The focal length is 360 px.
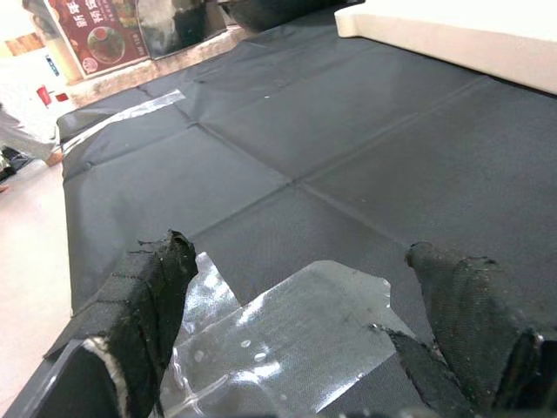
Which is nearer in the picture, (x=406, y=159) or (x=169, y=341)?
(x=169, y=341)

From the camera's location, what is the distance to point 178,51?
3.146ft

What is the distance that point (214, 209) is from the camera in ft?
0.745

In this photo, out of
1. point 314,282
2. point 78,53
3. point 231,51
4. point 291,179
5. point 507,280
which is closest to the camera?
point 507,280

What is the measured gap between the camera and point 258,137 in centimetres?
30.5

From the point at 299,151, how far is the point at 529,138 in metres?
0.143

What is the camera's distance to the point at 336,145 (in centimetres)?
25.6

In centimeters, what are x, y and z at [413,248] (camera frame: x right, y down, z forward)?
(3.6, 1.1, 9.8)

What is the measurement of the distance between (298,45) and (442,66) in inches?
11.27

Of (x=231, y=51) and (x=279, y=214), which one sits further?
(x=231, y=51)

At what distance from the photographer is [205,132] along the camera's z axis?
345 mm

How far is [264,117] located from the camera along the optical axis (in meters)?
0.339

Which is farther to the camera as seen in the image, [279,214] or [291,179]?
[291,179]

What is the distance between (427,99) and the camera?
28.3cm

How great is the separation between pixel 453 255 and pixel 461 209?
0.102 m

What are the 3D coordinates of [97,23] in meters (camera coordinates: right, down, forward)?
(-0.463, -0.457, 0.876)

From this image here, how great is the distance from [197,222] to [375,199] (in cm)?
10.8

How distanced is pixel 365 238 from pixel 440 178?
6.1 cm

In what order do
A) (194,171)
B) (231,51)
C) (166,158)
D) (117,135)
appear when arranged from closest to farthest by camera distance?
(194,171)
(166,158)
(117,135)
(231,51)

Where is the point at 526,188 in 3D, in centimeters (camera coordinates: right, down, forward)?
(11.9, -1.0, 17.2)

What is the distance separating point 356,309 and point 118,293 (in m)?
0.095

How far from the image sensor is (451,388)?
0.083m

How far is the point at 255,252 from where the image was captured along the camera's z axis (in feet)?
0.602
